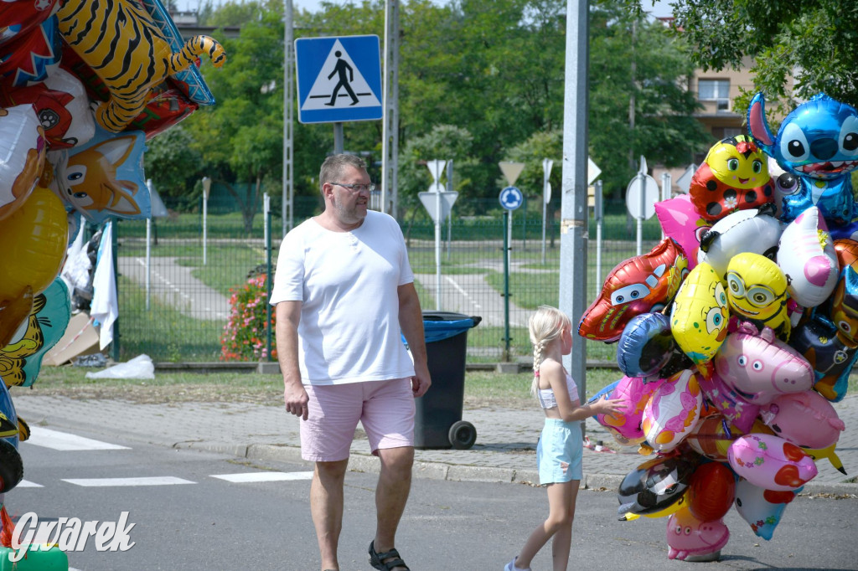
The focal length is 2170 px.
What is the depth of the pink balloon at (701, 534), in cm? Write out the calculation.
Edges: (665, 534), (729, 534)
Real span ≈ 33.3 cm
Span in pixels = 729 - 665 = 64 px
Distance from the camera = focal length · real span / span in pixels = 2170 · 33.3 / 64 = 1129.1 cm
